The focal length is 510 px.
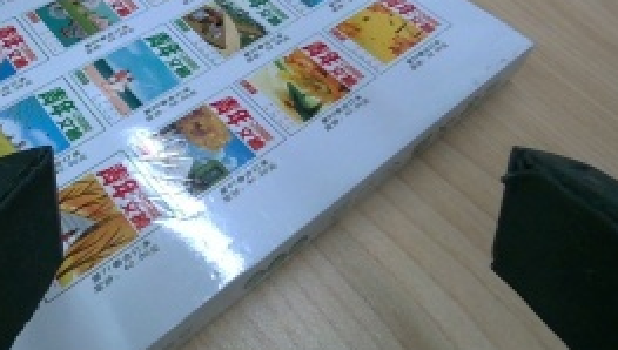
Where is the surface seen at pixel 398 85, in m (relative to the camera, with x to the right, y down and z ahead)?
(0.026, -0.026, 0.154)

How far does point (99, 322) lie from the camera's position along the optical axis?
0.359ft

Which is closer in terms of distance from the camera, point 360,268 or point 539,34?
point 360,268

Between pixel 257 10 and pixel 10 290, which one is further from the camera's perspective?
pixel 257 10

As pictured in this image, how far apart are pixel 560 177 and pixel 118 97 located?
0.363 ft

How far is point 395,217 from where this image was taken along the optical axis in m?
0.151

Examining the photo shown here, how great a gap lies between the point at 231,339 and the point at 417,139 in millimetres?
73

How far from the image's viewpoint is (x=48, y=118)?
13.4cm

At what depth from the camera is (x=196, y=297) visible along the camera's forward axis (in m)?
0.115

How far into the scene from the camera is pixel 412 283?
142mm

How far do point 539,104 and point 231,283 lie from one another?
0.122 metres

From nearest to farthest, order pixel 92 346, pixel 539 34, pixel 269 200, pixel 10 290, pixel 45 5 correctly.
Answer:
pixel 10 290 → pixel 92 346 → pixel 269 200 → pixel 45 5 → pixel 539 34

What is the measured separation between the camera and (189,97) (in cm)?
14.3

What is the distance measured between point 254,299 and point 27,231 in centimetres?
7.1

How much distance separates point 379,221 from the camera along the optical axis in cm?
15.0

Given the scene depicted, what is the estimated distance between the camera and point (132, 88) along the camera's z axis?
142mm

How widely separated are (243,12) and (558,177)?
11.2 centimetres

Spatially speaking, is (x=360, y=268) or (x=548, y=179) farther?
(x=360, y=268)

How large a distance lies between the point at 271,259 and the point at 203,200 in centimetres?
2.2

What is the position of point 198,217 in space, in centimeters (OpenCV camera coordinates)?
(-2.7, 1.0, 12.4)

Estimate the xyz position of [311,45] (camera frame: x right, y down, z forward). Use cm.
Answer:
(0.0, -4.0, 15.9)

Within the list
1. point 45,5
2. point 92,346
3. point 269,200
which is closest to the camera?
point 92,346

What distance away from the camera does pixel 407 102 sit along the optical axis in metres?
0.151
